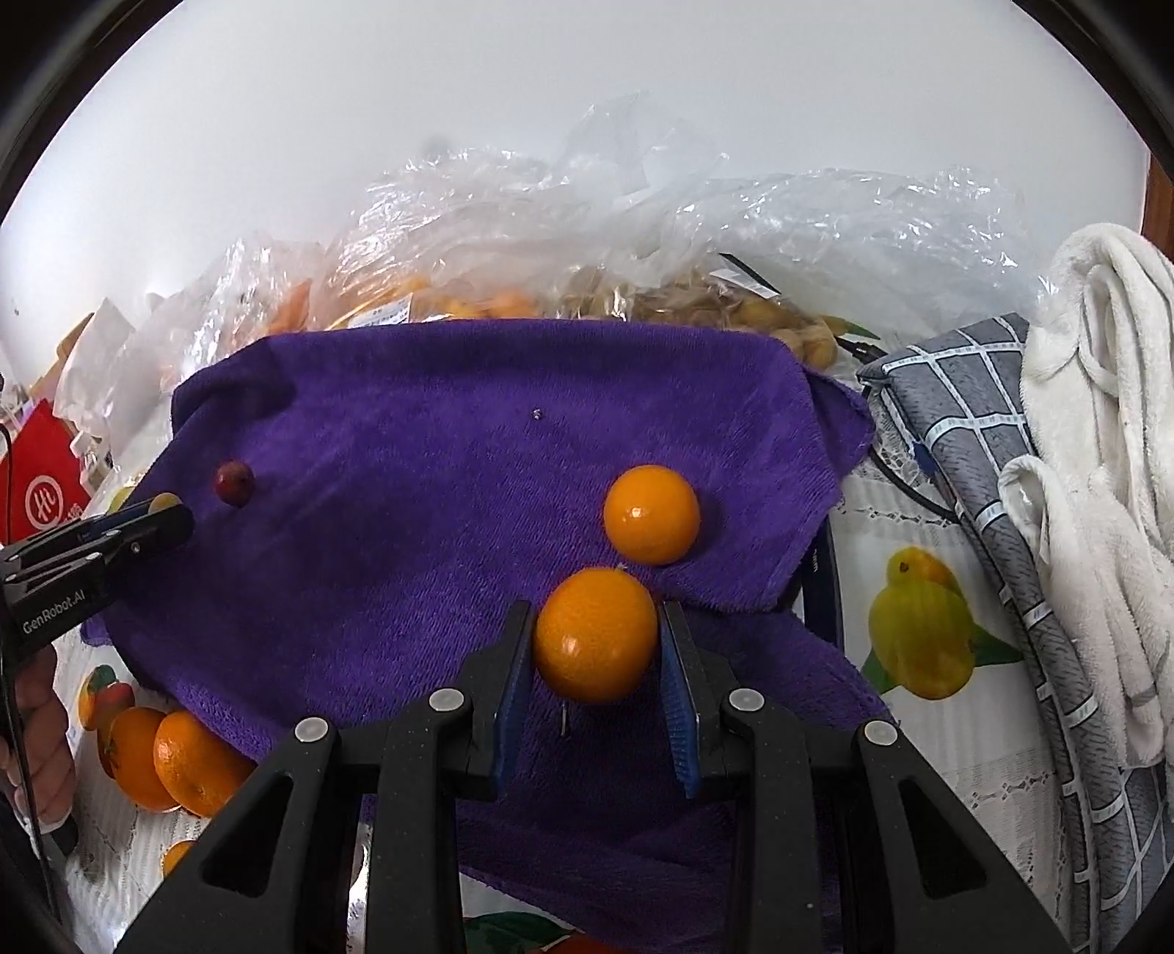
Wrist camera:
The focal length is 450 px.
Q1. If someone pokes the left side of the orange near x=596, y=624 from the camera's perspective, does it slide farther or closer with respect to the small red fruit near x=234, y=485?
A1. Farther

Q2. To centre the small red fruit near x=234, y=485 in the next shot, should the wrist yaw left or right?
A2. Left

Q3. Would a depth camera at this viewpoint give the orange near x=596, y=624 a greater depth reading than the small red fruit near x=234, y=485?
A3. No

